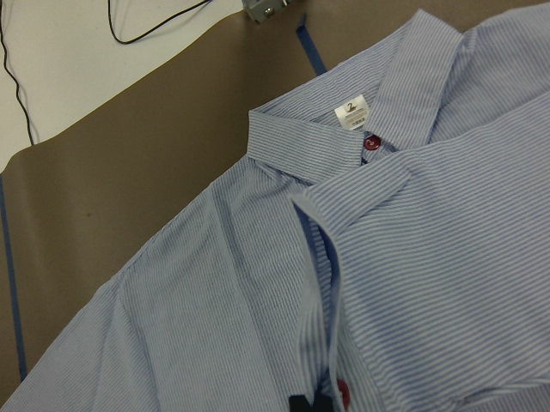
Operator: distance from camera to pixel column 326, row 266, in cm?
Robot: approx. 21.3 cm
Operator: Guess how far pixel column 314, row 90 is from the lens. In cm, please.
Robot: approx. 34.6 cm
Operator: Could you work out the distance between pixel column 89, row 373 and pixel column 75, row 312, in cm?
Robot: approx. 6.3 cm
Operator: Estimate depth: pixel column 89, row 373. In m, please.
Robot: approx. 0.370 m
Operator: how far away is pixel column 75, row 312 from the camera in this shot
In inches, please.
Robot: approx. 15.5 in
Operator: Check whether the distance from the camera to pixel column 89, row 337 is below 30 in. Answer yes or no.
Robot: yes
